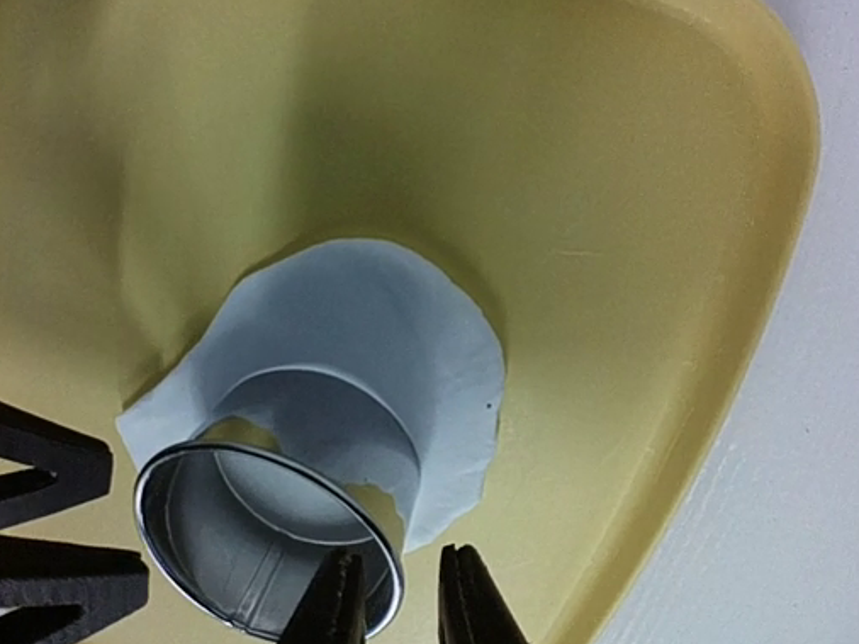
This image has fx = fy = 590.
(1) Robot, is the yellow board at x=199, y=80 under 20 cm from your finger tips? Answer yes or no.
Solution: yes
